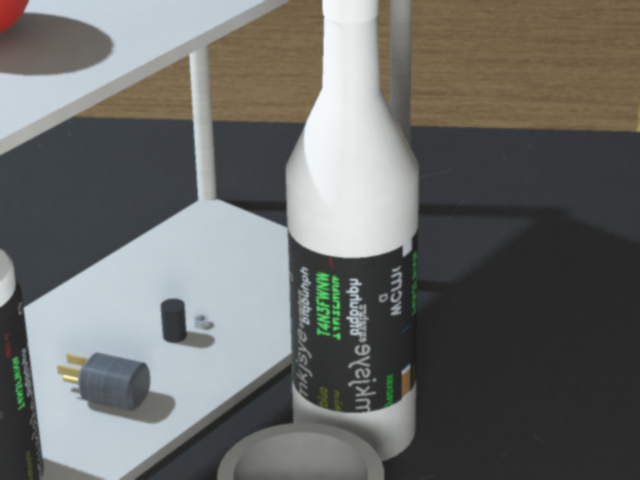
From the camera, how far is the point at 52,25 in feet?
3.369

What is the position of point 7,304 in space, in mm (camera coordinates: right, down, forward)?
(-172, 36, 1006)

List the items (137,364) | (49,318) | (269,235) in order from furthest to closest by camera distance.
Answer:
(269,235) > (49,318) > (137,364)

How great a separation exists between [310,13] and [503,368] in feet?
7.856

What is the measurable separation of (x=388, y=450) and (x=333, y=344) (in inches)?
3.48

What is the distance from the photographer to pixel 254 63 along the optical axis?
3346 mm

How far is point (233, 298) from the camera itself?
4.103 ft

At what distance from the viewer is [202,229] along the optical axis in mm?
1328

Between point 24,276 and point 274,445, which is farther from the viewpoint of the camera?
point 24,276

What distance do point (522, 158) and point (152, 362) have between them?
15.12 inches

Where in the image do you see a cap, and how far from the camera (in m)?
(173, 320), 1.197 m

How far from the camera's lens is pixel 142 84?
3.282 m

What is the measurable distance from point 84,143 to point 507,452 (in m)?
0.500

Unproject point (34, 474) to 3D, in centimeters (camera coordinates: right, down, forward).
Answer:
(-16.7, 13.7, 106.7)

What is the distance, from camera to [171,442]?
112.0cm

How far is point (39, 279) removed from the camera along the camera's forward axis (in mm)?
1290

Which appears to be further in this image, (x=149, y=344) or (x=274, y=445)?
(x=149, y=344)

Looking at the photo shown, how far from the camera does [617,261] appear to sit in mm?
1297
